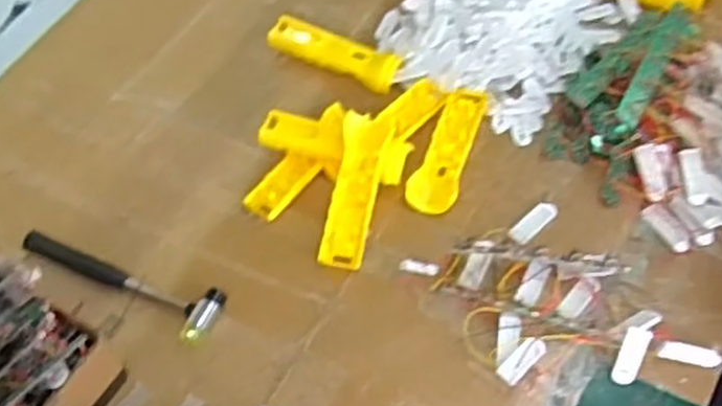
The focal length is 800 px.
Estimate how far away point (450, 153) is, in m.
0.853
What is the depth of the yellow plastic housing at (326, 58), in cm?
94.5
